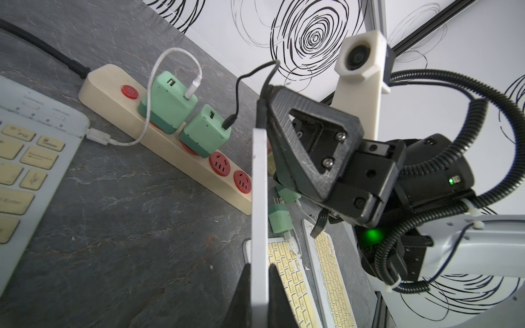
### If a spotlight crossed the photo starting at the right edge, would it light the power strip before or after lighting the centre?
after

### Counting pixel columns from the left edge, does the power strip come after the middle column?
no

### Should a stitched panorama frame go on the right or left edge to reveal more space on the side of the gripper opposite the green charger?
right

